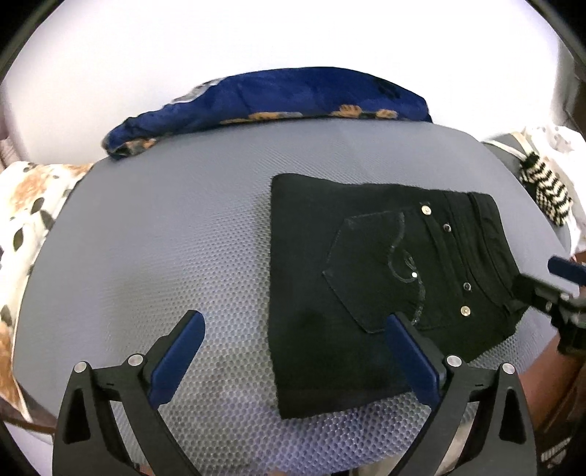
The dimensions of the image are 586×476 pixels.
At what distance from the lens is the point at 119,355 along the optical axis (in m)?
0.157

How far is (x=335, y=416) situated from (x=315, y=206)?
7.39 inches

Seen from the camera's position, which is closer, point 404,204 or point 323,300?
point 323,300

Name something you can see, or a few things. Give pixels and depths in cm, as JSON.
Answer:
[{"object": "mat", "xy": [165, 256], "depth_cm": 22.9}]

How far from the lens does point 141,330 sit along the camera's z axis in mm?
176

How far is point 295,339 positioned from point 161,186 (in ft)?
1.024

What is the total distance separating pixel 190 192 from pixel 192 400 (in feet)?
0.878

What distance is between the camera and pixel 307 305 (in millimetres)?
175

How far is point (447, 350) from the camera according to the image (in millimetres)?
138

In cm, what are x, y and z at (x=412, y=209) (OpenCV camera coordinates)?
(12.1, -3.8, 20.4)

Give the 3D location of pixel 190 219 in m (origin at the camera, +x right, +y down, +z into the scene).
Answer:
(-0.131, -0.035, 0.263)

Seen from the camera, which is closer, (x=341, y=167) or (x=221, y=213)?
(x=221, y=213)

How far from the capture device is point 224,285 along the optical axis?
0.682ft

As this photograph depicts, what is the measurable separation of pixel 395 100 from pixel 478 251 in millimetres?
433

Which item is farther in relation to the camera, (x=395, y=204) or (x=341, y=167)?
(x=341, y=167)

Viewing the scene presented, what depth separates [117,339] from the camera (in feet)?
0.546

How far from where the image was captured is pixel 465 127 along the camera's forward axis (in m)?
0.544

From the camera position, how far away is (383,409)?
13.4cm
